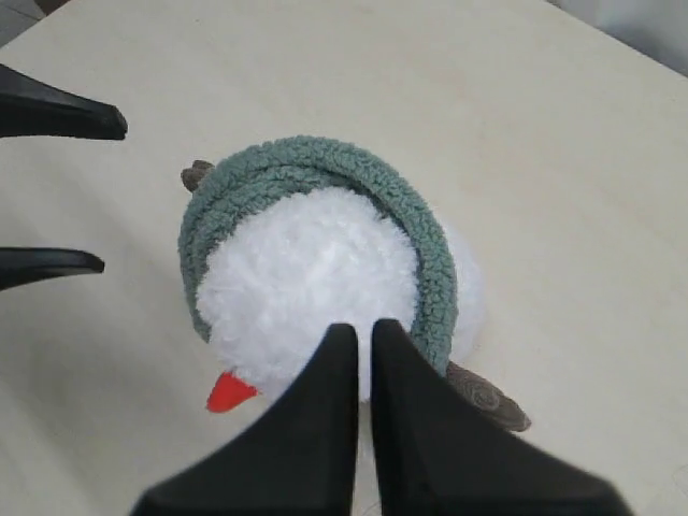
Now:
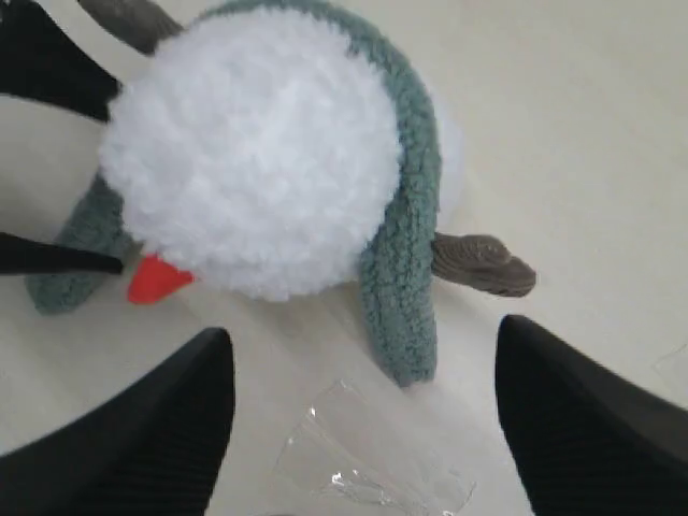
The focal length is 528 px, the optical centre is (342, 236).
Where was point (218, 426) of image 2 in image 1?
on the gripper
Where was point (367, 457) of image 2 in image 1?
out of view
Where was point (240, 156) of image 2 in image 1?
[295, 298]
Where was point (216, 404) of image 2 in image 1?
on the gripper
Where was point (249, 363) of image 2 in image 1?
hidden
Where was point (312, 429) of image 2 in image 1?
out of view
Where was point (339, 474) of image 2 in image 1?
out of view
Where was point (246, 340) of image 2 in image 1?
hidden
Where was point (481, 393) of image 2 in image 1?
hidden
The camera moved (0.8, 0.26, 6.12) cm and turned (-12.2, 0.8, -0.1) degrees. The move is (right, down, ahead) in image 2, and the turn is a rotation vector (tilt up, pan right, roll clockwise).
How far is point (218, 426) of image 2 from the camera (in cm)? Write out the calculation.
Match in image 1: it moves with the camera, so can't triangulate
Depth ≈ 10.7 cm
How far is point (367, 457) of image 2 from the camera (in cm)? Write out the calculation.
Match in image 1: out of view, so can't triangulate
Depth ≈ 29.8 cm
